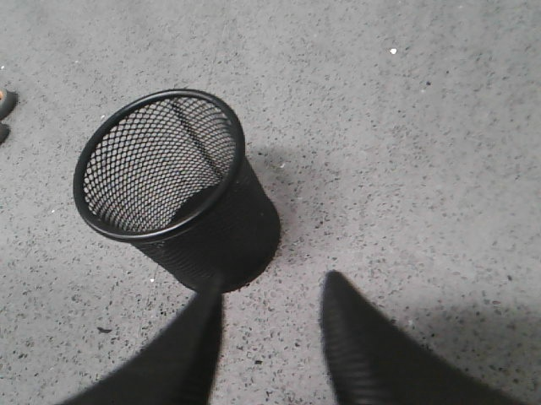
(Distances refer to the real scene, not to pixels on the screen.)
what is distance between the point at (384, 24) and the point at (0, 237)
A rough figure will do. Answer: Close to 14 in.
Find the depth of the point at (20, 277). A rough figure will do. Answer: Estimated at 12 in.
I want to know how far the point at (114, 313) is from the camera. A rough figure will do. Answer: Its depth is about 11 in.
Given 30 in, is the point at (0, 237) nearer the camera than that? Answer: yes
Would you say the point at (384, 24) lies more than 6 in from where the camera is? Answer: yes
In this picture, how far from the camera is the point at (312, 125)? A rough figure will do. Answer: The depth is 12 in.
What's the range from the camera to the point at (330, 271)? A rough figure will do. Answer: I'd say 10 in.
